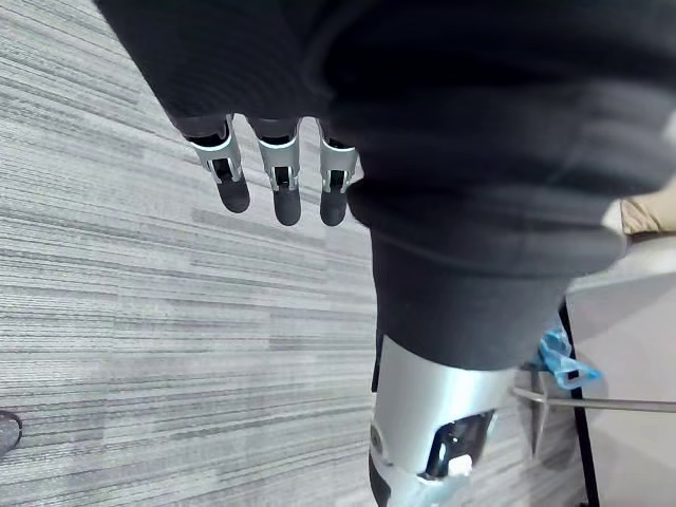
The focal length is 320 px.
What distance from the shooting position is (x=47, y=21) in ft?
1.742

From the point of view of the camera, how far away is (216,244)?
0.649 m

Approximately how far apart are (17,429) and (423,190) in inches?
25.01

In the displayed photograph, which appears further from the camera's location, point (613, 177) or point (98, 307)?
point (98, 307)

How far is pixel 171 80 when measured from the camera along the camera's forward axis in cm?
7.7

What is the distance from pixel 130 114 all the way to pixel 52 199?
0.206 m

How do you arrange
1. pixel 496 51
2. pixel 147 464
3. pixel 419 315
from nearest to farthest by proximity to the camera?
pixel 496 51, pixel 419 315, pixel 147 464

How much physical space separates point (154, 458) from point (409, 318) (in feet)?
2.072

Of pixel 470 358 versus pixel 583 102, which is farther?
pixel 470 358

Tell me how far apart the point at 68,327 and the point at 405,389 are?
0.600 metres

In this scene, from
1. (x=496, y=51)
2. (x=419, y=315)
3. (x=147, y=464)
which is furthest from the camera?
(x=147, y=464)

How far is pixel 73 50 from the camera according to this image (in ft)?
1.805

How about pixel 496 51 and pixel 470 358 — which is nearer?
pixel 496 51

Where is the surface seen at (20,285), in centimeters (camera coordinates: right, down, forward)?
(-47.0, 3.2, 46.0)

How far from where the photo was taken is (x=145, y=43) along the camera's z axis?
6.7 centimetres

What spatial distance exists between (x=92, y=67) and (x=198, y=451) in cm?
70.7

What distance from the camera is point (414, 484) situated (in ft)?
0.285

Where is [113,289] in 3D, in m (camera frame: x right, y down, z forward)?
(-0.384, 0.043, 0.530)

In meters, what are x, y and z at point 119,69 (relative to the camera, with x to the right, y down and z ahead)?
(-0.419, -0.363, 0.592)

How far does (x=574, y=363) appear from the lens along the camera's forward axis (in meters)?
0.974

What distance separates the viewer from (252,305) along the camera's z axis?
0.675 m

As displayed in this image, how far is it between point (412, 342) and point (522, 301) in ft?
0.081

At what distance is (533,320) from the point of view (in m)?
0.070
